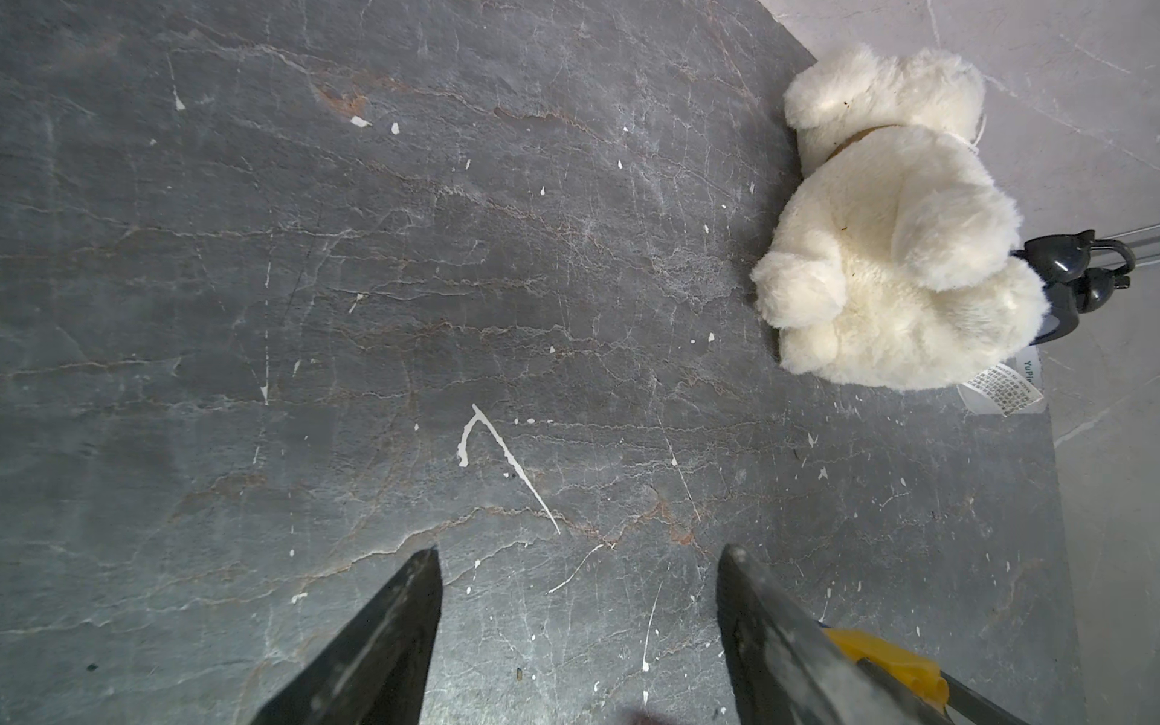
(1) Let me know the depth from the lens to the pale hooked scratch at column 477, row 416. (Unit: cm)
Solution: 18.4
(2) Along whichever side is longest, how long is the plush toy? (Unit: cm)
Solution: 22.5
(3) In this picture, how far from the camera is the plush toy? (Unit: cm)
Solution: 24.6
